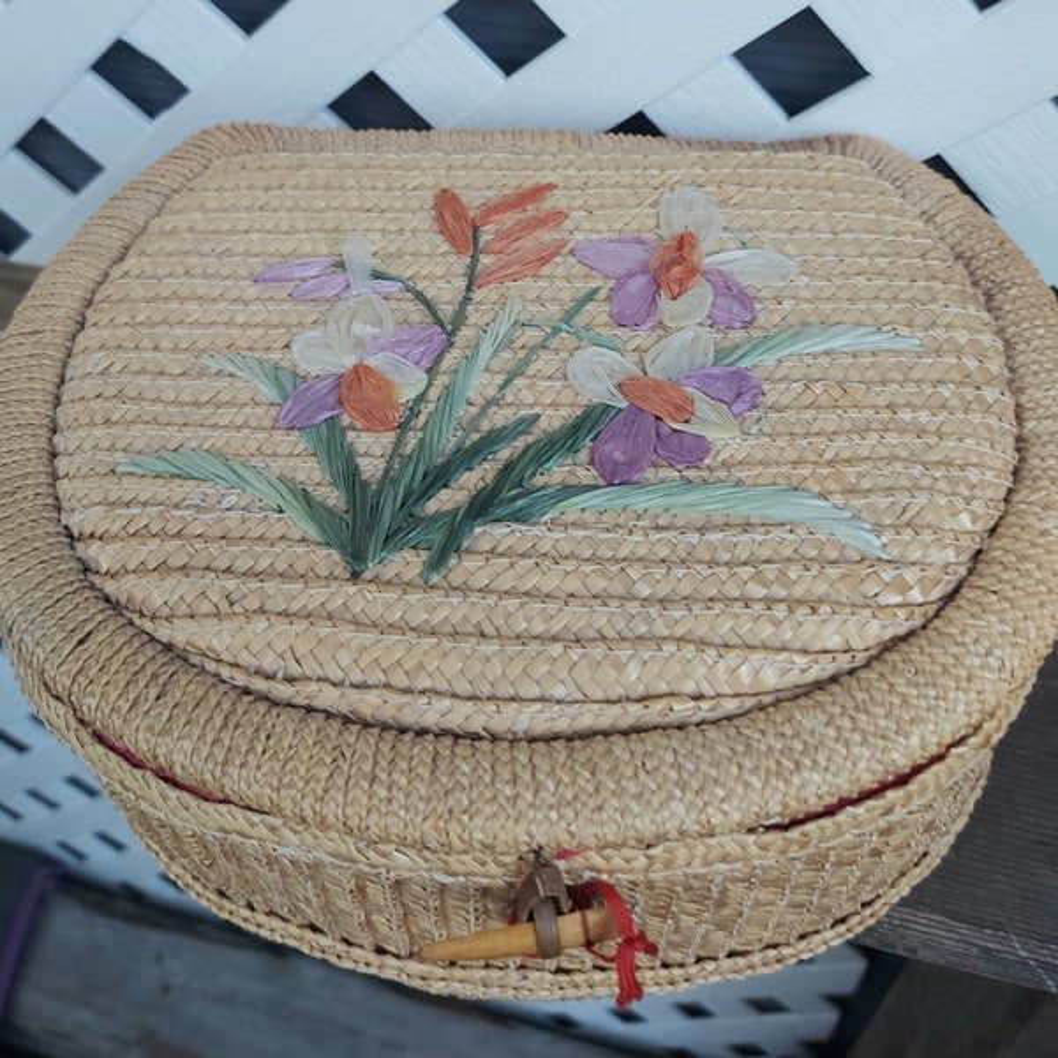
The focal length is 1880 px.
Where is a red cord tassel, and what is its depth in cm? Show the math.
Pixel: (626, 937)
Endpoints: (593, 879), (640, 998)
Span in pixels = √((640 − 593)² + (998 − 879)²) = 128 px
Real span ≈ 3.2 cm
Distance = focal length × real span / span in pixels = 1880 × 3.2 / 128 = 47.0 cm
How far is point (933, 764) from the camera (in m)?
0.466
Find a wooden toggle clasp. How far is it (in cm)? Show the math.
Pixel: (531, 924)
Endpoints: (420, 958), (605, 907)
Span in pixels = √((605 − 420)² + (958 − 907)²) = 192 px
Real span ≈ 4.6 cm
Distance = focal length × real span / span in pixels = 1880 × 4.6 / 192 = 45.0 cm
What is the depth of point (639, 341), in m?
0.524
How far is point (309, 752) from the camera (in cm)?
45.9
